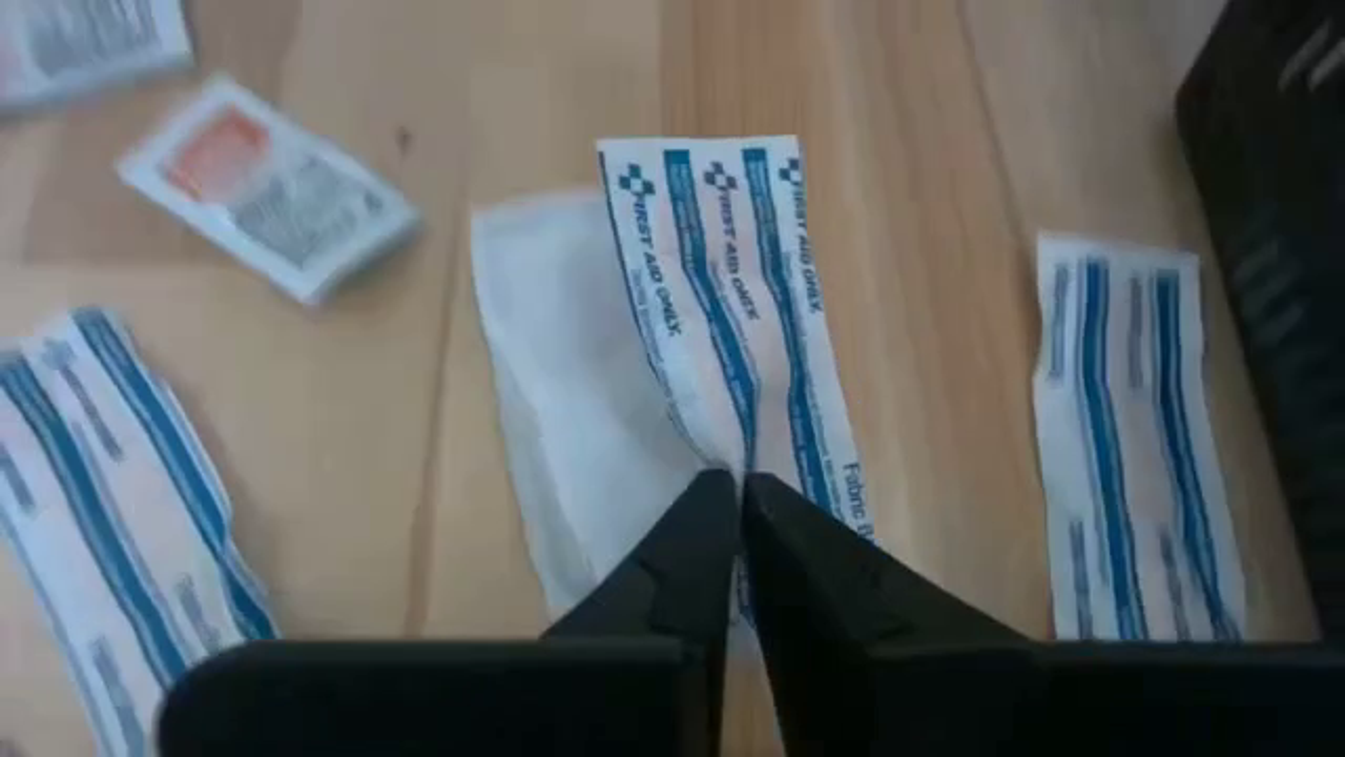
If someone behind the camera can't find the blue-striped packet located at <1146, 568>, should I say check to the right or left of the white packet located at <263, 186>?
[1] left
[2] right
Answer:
[2] right
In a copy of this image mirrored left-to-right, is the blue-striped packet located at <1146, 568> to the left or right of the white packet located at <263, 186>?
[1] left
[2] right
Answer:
[1] left
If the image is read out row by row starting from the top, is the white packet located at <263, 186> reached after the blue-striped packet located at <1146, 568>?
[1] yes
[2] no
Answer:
[2] no
